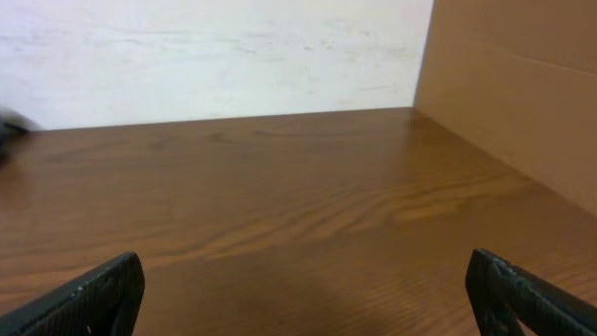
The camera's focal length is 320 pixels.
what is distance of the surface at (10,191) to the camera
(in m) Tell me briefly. The camera is separated from the surface at (10,191) by 0.38 meters.
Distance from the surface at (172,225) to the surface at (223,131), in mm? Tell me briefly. Straight-line distance, the surface at (223,131) to the surface at (172,225): 234 millimeters.
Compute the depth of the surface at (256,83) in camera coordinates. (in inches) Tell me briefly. Relative to the camera, the surface at (256,83) sits at a depth of 23 inches.
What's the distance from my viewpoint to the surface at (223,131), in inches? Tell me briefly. The surface at (223,131) has a depth from the camera of 21 inches.
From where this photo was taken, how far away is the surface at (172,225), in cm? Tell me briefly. The surface at (172,225) lies at roughly 34 centimeters from the camera.
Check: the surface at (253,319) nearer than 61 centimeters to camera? Yes.
